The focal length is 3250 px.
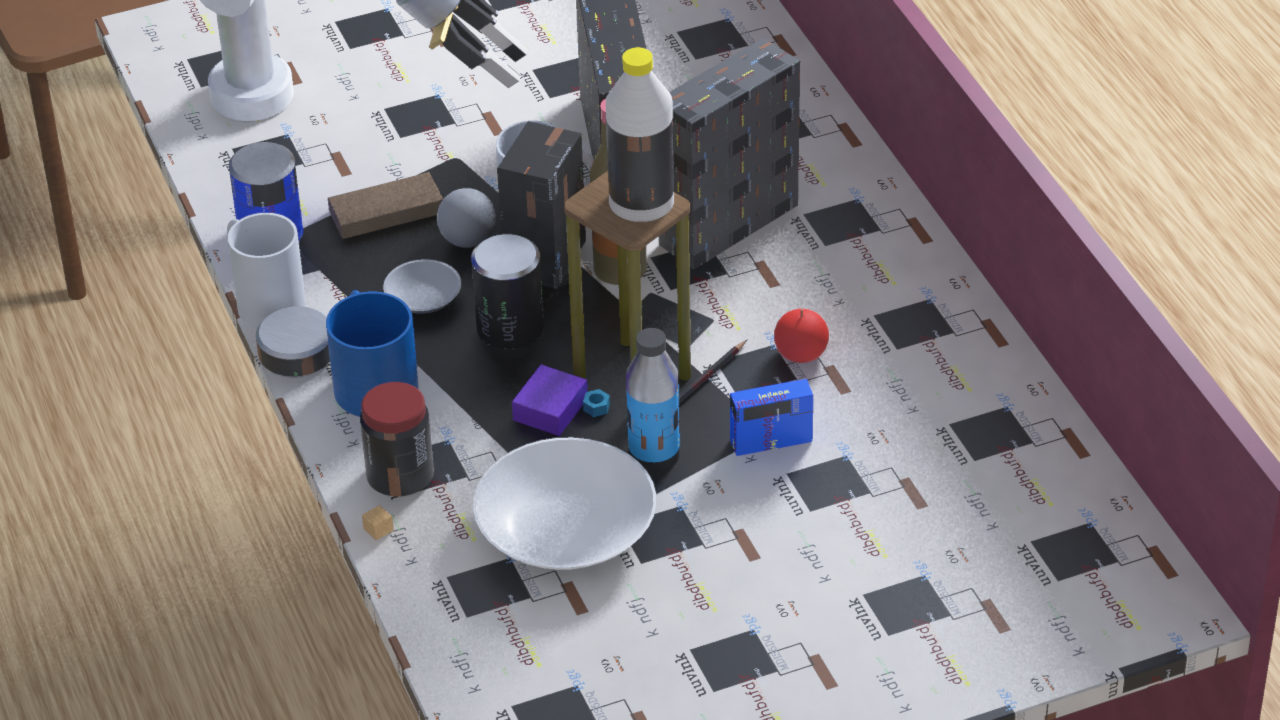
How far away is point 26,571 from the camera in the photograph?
14.797ft

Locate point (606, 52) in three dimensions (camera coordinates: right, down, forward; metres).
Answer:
(-0.038, -0.347, 3.664)

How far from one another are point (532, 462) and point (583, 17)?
1.961 feet

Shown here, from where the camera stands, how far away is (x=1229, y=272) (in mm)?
4917

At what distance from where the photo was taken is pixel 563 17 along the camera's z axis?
3.996 metres

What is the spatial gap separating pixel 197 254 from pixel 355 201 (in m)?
1.339

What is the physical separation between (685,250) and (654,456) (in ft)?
0.713

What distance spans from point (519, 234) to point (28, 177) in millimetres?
1777

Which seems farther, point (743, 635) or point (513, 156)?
point (513, 156)

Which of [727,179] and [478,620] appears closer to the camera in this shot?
[478,620]

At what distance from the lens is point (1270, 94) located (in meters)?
5.235

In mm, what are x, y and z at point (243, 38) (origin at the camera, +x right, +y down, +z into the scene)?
(-464, -376, 3796)

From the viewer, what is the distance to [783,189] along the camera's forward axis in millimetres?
3683

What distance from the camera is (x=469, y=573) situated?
3.304 metres

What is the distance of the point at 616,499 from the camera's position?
11.039 ft

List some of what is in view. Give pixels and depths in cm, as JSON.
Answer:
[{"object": "bottle", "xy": [653, 403], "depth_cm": 333.8}, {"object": "bowl", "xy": [423, 285], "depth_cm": 362.6}]

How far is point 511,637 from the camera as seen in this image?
10.621 feet

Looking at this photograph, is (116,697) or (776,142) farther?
(116,697)
